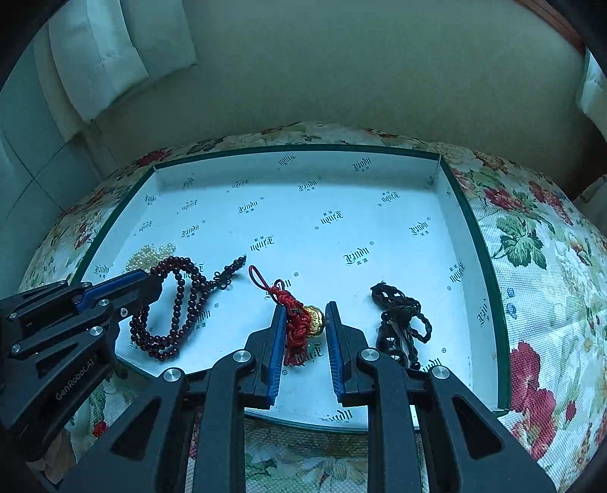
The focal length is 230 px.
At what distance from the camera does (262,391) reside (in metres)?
0.06

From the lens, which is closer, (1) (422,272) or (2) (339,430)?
(2) (339,430)

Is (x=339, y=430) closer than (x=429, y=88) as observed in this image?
Yes

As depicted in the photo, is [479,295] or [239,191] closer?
[479,295]

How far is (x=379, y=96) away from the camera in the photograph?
32.3 centimetres

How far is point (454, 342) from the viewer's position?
0.12m

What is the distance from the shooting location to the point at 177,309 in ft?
0.46

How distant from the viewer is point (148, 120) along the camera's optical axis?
0.39 m

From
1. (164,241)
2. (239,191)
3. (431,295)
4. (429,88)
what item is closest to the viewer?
(431,295)

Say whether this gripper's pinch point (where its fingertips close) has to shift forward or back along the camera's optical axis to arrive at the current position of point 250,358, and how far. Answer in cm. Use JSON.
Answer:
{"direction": "back", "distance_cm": 5.5}

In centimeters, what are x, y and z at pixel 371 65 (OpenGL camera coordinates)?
(10.8, 31.3, -27.9)

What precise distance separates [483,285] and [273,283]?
0.14m

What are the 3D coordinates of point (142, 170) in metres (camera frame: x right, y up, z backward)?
(-0.327, 0.166, -0.359)

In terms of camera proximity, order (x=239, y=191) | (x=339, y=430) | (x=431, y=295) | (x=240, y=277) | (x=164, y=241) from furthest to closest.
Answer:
1. (x=239, y=191)
2. (x=164, y=241)
3. (x=240, y=277)
4. (x=431, y=295)
5. (x=339, y=430)

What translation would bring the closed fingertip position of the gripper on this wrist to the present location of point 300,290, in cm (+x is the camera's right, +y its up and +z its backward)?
(-0.5, 1.3, -2.1)

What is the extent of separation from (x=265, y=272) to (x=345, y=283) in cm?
5.6

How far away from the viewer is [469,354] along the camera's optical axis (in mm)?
107

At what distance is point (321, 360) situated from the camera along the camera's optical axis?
121mm

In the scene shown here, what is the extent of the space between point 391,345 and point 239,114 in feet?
1.49

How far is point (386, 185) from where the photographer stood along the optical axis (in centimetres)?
20.5

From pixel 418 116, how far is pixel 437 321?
37.9cm

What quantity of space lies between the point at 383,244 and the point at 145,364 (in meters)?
0.20

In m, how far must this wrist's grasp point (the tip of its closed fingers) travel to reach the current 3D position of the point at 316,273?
0.04

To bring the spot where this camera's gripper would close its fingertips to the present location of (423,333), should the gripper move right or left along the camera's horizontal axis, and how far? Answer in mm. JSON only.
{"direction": "right", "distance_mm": 70}

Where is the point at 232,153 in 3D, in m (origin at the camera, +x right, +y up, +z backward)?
(-0.076, 0.104, -0.217)

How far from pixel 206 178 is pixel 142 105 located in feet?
1.27

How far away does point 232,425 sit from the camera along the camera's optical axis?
46 millimetres
